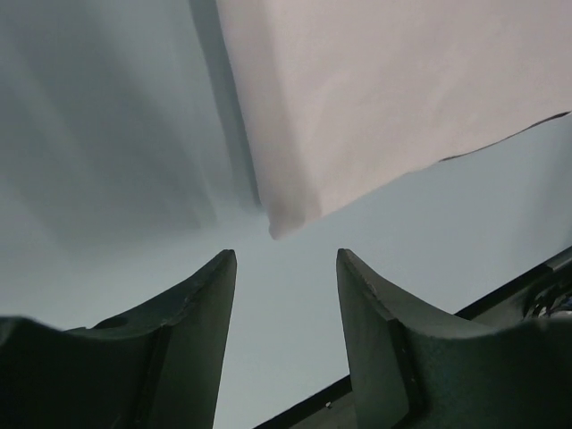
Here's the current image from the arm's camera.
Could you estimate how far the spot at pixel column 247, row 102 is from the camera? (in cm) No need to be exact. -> about 13 centimeters
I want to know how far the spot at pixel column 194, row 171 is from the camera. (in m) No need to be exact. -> about 0.14 meters
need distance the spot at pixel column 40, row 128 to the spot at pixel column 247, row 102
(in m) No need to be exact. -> about 0.07 meters
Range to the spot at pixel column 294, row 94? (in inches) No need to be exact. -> about 5 inches
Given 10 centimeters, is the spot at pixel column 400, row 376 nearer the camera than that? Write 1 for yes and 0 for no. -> 1
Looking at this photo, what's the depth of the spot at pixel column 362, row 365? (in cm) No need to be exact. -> about 10 centimeters
